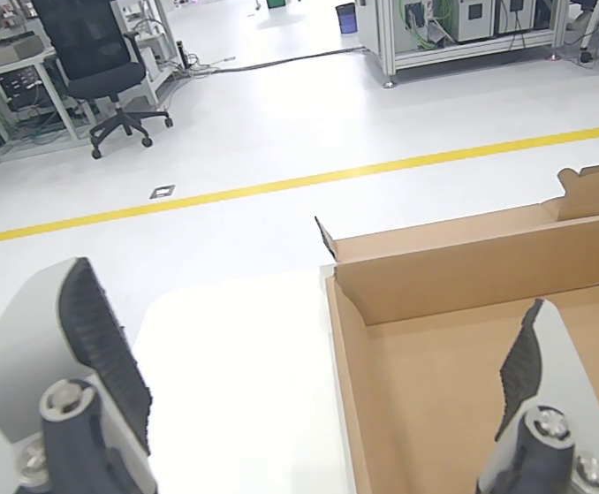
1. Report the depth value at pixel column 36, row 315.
Estimated at 8.9 cm.
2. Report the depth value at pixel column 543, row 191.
Estimated at 172.4 cm.
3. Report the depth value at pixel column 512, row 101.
Estimated at 244.7 cm.
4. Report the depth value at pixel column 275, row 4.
Estimated at 570.2 cm.
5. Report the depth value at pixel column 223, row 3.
Estimated at 600.8 cm.
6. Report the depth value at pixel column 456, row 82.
Estimated at 279.9 cm.
